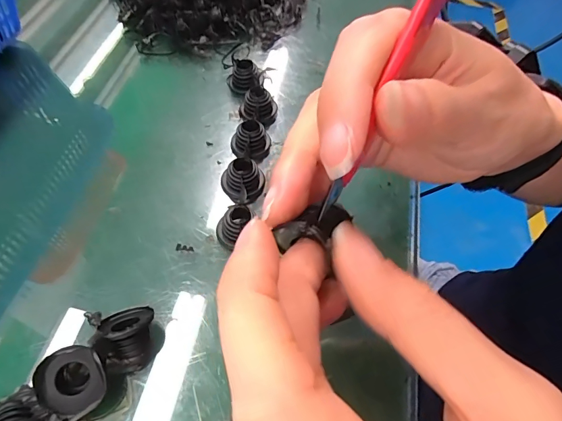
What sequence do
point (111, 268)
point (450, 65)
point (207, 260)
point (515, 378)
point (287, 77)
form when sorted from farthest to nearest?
point (207, 260)
point (111, 268)
point (287, 77)
point (450, 65)
point (515, 378)

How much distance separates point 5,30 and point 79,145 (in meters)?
0.17

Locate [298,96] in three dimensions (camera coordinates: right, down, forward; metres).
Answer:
(0.013, -0.088, 0.300)

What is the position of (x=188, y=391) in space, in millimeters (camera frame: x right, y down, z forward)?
(-46, 88, 183)

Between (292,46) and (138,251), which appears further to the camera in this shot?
(138,251)

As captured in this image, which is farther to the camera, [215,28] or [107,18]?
[107,18]

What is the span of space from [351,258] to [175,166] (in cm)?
55.2

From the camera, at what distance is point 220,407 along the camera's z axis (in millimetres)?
180

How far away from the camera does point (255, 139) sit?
0.26 meters

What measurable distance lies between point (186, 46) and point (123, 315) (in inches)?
9.37

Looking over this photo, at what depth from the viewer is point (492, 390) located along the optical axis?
0.295ft

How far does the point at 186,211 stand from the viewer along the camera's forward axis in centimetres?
63.9

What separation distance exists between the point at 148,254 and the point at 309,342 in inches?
22.03

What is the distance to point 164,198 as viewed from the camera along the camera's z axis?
619 millimetres

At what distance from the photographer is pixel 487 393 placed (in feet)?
0.29

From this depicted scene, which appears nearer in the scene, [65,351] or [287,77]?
[65,351]

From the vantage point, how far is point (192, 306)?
94.7 cm

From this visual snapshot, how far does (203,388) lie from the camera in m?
0.18

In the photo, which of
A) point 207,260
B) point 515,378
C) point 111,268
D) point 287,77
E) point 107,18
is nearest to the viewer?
point 515,378

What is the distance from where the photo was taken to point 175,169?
0.62 m

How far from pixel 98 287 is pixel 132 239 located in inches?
3.38

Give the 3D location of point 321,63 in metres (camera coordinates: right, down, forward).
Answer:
(0.033, -0.123, 0.324)

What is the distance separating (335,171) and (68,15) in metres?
0.94
